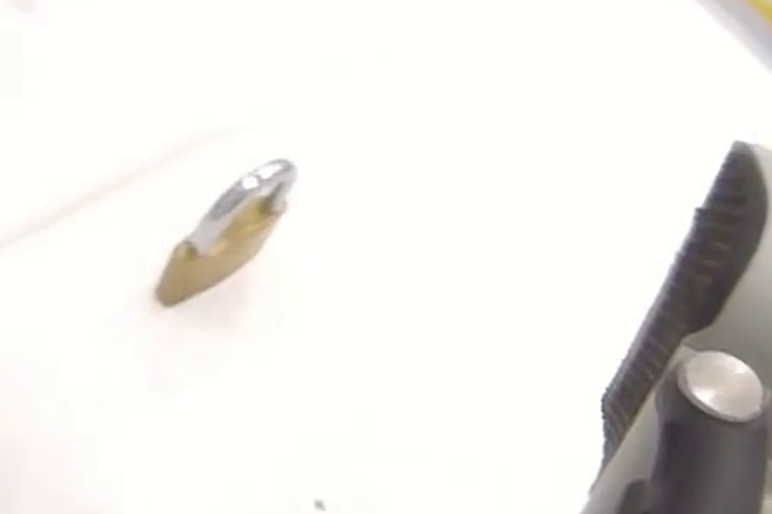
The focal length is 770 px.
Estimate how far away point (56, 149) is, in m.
0.271
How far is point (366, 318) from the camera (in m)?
0.282
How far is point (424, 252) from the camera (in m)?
0.310
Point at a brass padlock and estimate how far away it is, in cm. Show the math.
Location: (252, 204)
Opposite edges: (166, 306), (291, 163)
Size in the image = sqrt((291 - 166)**2 + (306 - 163)**2) = 190 px
Real size ~ 6.2 cm
Distance from the camera = focal length * real size / size in the image = 770 * 6.2 / 190 = 25.1 cm
